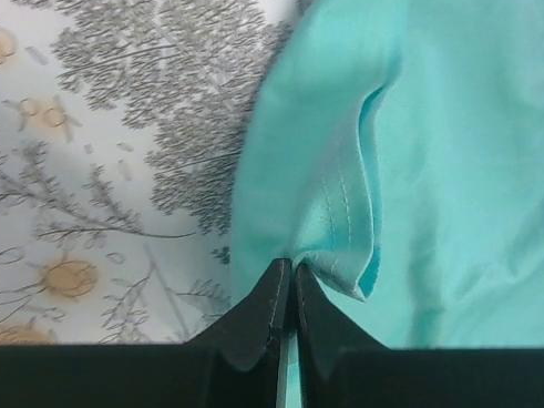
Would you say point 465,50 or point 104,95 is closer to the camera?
point 104,95

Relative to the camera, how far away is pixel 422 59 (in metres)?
0.23

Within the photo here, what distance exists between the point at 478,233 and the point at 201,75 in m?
0.19

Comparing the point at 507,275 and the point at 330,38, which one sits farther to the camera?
the point at 507,275

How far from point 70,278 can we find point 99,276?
11mm

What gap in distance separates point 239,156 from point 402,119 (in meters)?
0.09

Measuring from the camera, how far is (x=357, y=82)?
21.2cm

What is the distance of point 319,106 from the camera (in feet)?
0.68

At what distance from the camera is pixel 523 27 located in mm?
246

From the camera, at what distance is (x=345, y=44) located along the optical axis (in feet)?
0.67

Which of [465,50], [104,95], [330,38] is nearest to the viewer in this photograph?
[104,95]

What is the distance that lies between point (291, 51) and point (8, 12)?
11.0 centimetres

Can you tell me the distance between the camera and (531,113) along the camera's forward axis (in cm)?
26.2

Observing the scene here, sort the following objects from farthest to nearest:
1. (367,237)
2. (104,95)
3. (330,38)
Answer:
(330,38) → (104,95) → (367,237)

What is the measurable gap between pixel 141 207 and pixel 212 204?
3.2cm

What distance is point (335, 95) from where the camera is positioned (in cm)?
20.8

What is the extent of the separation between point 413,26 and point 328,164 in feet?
0.37

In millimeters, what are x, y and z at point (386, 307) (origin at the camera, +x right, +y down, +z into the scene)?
(69, 62, 256)

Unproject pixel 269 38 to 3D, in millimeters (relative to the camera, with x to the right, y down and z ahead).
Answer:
(-1, -75, 201)

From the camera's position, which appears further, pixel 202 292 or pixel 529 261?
pixel 529 261

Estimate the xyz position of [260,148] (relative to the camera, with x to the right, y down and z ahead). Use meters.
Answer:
(-0.005, -0.026, 0.201)

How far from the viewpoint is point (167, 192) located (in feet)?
0.65

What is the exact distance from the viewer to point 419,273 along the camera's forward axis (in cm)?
25.7
